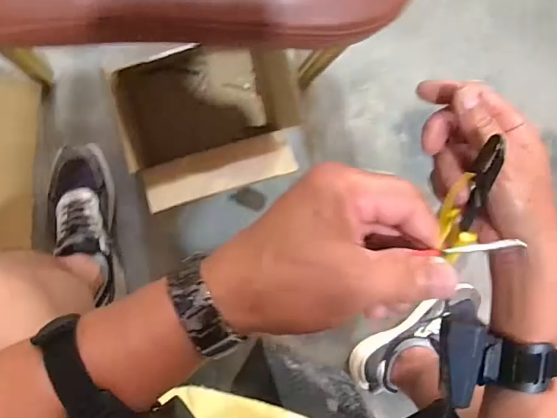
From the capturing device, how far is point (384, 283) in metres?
0.22

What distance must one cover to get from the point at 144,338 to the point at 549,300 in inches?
10.37

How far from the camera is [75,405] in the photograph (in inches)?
8.44

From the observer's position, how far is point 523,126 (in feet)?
0.99

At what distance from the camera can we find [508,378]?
0.30 meters

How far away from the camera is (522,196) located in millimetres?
284

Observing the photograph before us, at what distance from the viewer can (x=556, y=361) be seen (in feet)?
0.95

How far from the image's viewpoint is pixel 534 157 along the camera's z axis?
0.29 m

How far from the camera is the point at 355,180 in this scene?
0.23 metres

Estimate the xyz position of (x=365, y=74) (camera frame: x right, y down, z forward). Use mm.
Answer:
(145, -225, 777)

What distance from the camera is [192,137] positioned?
68.7cm

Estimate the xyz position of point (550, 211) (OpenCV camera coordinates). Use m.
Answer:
(0.185, -0.003, 0.293)

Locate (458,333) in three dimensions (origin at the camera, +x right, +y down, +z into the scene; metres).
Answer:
(0.128, 0.084, 0.317)
